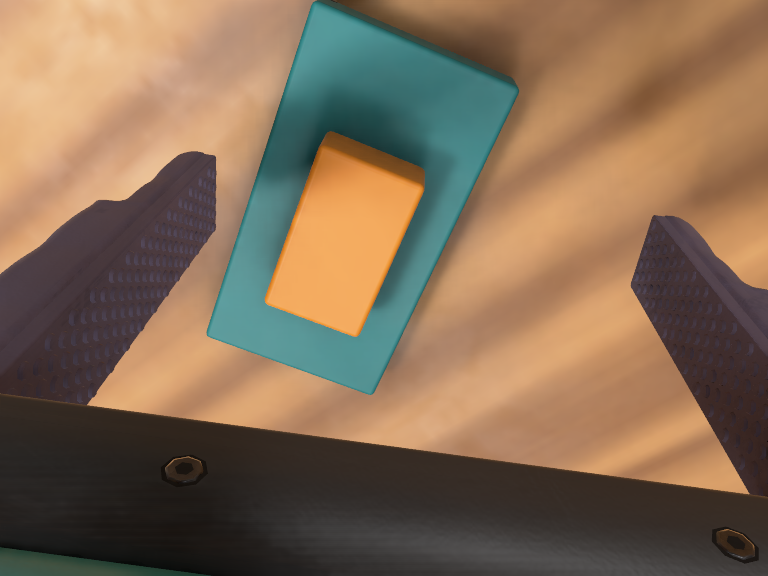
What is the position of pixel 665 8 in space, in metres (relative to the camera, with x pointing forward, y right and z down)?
(0.219, 0.090, -0.089)

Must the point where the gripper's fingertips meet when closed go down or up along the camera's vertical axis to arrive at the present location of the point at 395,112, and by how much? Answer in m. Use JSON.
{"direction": "up", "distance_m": 0.037}

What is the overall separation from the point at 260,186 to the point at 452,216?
0.219 ft

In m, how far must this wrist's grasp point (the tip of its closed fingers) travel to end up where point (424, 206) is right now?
0.029

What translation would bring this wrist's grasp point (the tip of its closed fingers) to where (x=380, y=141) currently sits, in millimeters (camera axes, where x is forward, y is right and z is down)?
(19, -15, -28)

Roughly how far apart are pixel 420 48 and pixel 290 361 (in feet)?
0.413

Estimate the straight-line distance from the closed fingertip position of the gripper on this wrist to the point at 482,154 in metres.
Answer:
0.036

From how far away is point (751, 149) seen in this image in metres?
0.238

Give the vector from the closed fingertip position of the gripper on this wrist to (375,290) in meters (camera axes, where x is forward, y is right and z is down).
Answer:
(0.022, -0.016, 0.021)

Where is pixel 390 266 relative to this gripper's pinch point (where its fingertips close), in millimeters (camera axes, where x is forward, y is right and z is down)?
(39, -11, 12)

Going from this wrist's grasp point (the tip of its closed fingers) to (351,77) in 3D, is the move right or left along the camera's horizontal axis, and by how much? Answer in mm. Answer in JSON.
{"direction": "left", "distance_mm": 24}

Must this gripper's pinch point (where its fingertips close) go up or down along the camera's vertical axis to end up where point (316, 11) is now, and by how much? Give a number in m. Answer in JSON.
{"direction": "up", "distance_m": 0.064}

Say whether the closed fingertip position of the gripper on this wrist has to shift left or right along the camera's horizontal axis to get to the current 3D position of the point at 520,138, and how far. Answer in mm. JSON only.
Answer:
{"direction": "right", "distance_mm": 34}

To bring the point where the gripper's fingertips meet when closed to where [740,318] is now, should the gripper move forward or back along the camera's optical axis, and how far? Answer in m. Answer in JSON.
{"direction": "back", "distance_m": 0.060}

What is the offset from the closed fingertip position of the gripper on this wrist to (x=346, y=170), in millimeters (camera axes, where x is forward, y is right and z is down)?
(3, -25, -16)

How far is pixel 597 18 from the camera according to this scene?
0.222 meters

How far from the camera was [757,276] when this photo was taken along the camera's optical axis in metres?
0.259

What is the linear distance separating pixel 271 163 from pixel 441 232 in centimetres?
6.3

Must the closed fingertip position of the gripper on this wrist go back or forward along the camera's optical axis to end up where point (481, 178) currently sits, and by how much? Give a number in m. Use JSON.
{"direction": "forward", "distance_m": 0.041}

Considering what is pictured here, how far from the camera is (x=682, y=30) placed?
0.222 m
